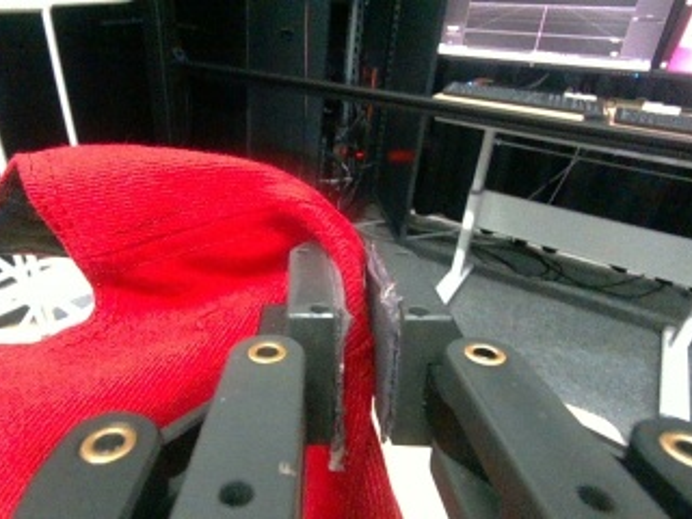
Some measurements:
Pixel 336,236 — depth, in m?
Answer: about 0.11 m
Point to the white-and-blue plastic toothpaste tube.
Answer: not in frame
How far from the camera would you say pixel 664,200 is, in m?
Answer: about 1.86 m
